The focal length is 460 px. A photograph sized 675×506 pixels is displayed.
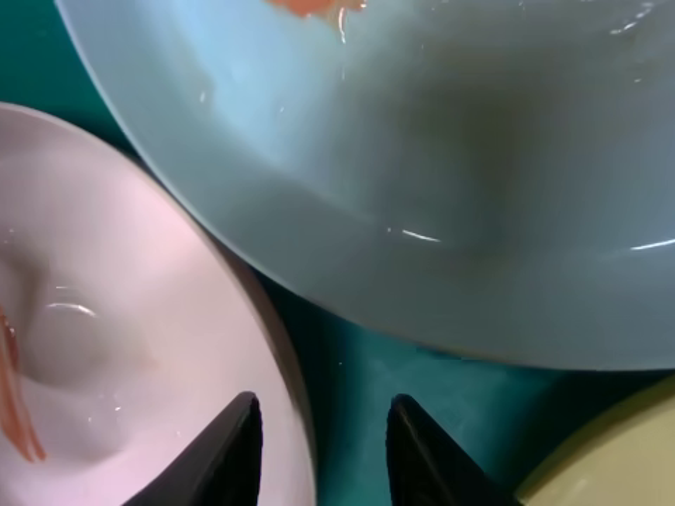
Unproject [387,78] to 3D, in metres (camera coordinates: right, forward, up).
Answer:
(0.011, 0.100, 0.038)

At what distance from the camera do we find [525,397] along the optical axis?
11.3cm

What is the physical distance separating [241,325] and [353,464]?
53 mm

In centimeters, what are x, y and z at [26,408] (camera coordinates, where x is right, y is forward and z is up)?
(-12.0, 17.1, -6.0)

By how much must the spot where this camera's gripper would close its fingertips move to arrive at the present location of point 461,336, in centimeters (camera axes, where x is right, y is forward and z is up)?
(2.8, -0.2, 1.8)

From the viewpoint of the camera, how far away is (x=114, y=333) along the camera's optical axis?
0.148m

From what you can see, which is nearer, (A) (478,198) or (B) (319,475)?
(A) (478,198)

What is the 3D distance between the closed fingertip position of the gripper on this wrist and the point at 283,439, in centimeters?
4.1

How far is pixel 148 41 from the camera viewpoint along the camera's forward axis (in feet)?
0.347

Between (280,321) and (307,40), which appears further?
(280,321)

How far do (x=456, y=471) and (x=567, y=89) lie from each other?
3.00 inches

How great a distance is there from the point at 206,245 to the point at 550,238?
0.282 ft

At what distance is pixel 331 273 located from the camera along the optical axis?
10.2 centimetres

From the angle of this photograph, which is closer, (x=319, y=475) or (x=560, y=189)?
(x=560, y=189)

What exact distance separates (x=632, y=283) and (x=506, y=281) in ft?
0.077

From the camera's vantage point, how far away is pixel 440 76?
0.099 meters

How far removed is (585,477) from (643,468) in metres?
0.012

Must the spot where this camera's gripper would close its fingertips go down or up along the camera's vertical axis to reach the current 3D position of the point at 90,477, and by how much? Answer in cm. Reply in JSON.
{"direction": "down", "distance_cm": 5.0}

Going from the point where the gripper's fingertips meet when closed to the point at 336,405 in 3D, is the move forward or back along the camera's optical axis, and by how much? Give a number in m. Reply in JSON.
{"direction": "forward", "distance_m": 0.036}

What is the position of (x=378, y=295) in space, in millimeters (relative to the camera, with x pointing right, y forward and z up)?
(9, 98, -9)

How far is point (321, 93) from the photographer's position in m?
0.104

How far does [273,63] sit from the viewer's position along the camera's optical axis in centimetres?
10.5

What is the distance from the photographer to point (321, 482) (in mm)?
140

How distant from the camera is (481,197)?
0.102m

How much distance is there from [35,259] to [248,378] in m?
0.088
